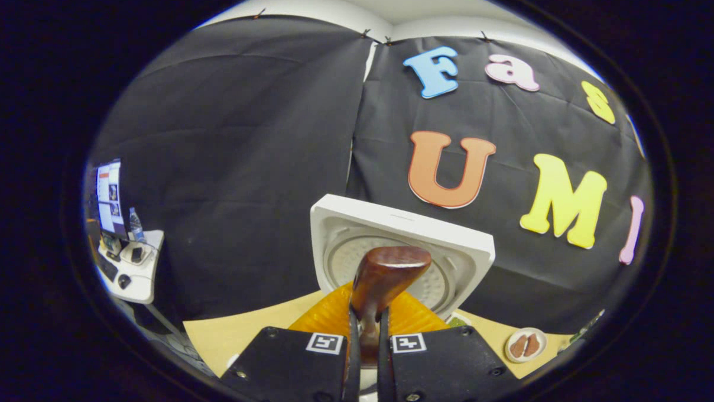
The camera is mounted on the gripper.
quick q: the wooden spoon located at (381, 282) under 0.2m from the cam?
yes
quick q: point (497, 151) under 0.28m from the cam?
no
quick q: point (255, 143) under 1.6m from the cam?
yes
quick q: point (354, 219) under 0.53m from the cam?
yes
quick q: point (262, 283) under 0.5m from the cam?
no
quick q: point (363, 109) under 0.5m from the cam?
no
